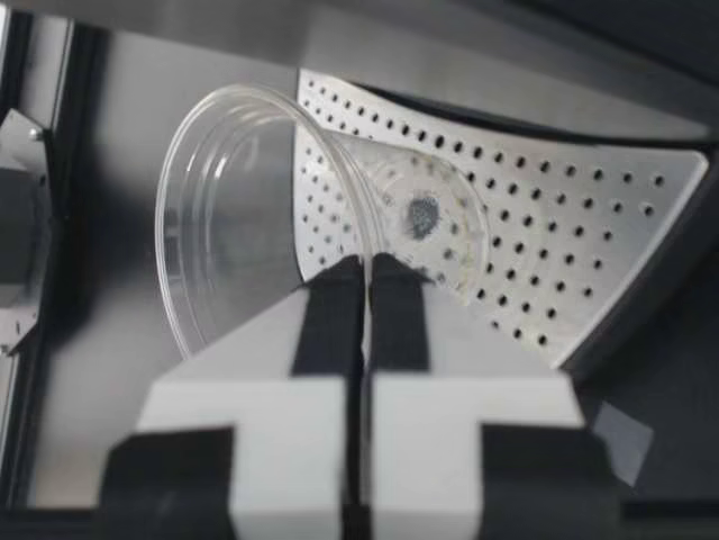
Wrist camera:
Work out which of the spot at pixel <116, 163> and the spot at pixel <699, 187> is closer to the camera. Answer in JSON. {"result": "spot at pixel <699, 187>"}
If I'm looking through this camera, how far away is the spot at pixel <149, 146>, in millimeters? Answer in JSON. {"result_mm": 489}
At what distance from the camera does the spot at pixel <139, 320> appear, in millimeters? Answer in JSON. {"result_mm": 488}
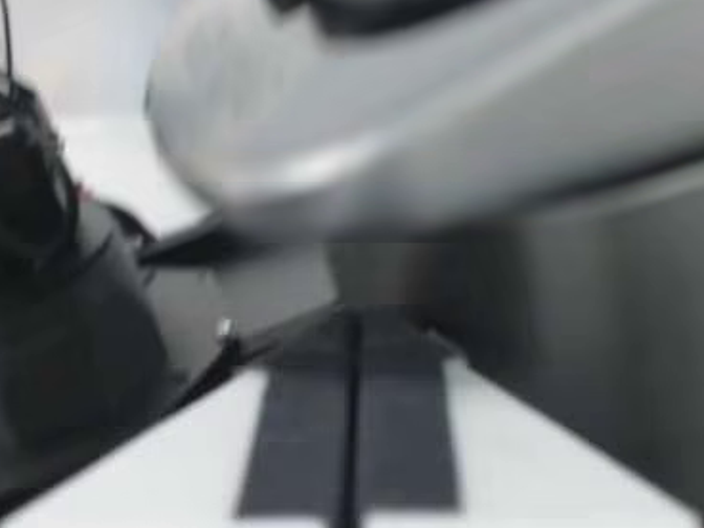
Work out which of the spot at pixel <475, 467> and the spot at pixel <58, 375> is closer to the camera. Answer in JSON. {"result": "spot at pixel <475, 467>"}
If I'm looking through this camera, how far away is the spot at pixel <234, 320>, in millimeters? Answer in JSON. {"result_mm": 718}
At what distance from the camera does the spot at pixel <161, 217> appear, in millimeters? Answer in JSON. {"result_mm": 857}
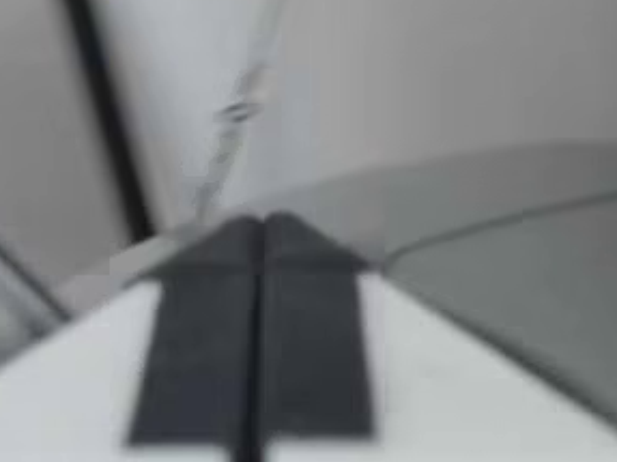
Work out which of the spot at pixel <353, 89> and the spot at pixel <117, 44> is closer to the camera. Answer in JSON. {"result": "spot at pixel <353, 89>"}
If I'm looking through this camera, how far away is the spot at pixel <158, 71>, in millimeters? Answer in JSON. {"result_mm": 699}
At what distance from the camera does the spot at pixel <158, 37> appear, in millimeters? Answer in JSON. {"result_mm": 675}
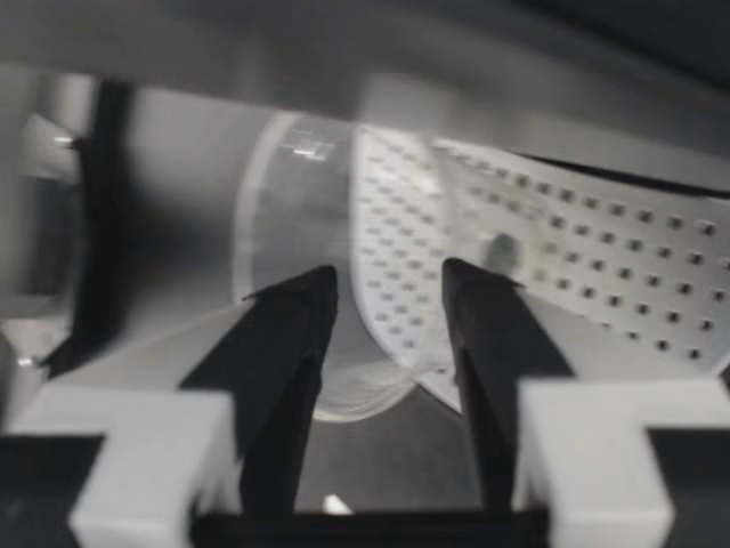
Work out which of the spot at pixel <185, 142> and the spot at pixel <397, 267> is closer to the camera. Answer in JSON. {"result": "spot at pixel <397, 267>"}
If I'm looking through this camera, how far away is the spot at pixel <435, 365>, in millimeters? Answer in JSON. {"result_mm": 267}
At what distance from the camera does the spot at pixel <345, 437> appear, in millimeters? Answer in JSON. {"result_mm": 352}
